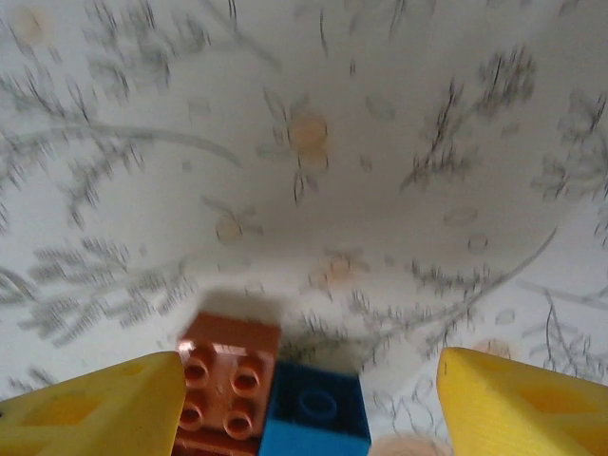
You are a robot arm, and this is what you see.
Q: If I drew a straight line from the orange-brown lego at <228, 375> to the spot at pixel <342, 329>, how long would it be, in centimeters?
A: Approx. 4.3 centimeters
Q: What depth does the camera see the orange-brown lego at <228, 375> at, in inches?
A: Approx. 4.7 inches
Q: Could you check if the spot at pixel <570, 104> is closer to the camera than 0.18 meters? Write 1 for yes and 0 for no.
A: 1
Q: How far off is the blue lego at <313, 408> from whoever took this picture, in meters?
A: Approx. 0.119 meters
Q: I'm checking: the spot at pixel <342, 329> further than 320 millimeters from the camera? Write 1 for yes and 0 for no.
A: 0
